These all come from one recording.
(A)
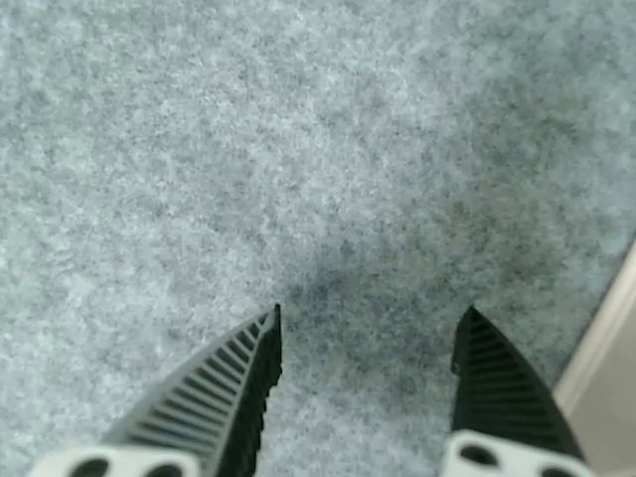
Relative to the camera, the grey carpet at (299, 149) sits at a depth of 13.4 centimetres.
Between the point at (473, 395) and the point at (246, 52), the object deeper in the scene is the point at (246, 52).
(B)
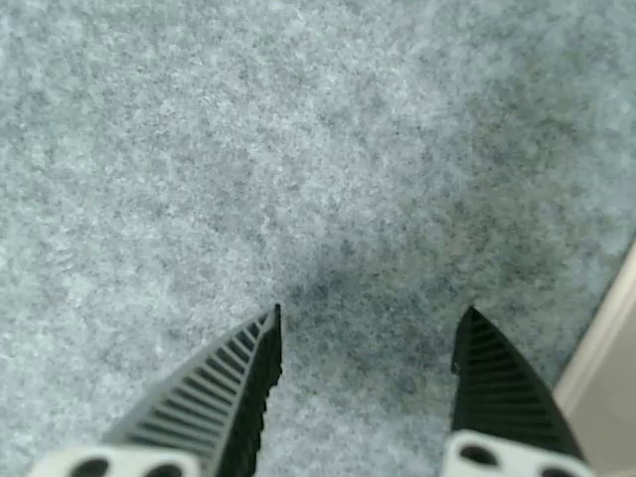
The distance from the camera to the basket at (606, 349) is 14.0 centimetres.
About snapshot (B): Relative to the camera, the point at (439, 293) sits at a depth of 14.3 centimetres.
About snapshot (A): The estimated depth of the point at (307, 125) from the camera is 13.2 centimetres.
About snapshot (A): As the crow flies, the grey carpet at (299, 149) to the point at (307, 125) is 0.7 centimetres.
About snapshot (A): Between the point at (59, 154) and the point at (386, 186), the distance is 9.8 centimetres.
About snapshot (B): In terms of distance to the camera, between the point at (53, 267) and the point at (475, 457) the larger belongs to the point at (53, 267).
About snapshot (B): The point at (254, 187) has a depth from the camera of 13.7 centimetres.
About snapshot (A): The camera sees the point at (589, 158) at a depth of 13.2 centimetres.
